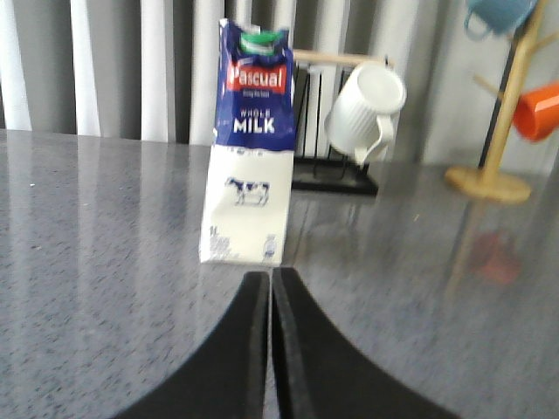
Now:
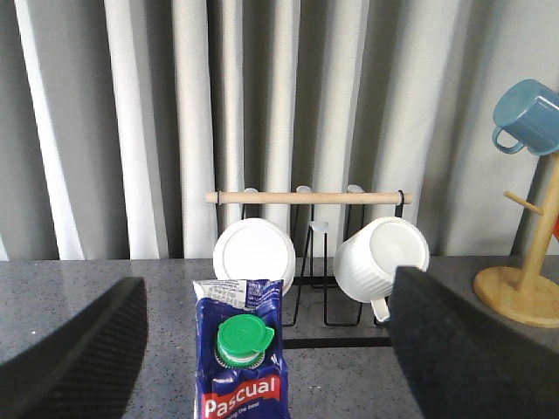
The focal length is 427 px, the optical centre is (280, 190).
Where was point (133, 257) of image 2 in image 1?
[144, 138]
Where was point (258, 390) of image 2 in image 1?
[269, 82]
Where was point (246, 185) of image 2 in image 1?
hidden
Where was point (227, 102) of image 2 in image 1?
out of view
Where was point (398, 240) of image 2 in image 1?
[380, 84]
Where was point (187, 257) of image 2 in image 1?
[192, 142]
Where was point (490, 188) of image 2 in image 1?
[462, 97]
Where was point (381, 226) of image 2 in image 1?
[367, 68]
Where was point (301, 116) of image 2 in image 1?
[301, 19]
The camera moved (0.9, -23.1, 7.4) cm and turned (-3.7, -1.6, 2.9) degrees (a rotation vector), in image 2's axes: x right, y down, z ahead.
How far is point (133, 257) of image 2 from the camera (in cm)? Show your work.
Same point in image 1: (144, 138)
Lens distortion: small
Without the rotation = (144, 138) rotated by (3.7, 1.6, -2.9) degrees = (153, 117)
Shift in y = 117 - 257 = -140 px
Pixels from centre = 117 - 190 = -73 px
Depth = (focal length × move down - pixels from centre × move ahead) / shift = (427 × (-23.1) - (-73) × 7.4) / (-140) = (-9863.7 - (-540.2)) / (-140) = -9323.5 / (-140) = 66.6 cm
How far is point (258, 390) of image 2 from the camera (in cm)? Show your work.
Same point in image 1: (269, 82)
Lens distortion: small
Without the rotation = (269, 82) rotated by (3.7, 1.6, -2.9) degrees = (275, 53)
Shift in y = 53 - 390 = -337 px
Pixels from centre = 53 - 190 = -137 px
Depth = (focal length × move down - pixels from centre × move ahead) / shift = (427 × (-23.1) - (-137) × 7.4) / (-337) = (-9863.7 - (-1013.8)) / (-337) = -8849.9 / (-337) = 26.3 cm
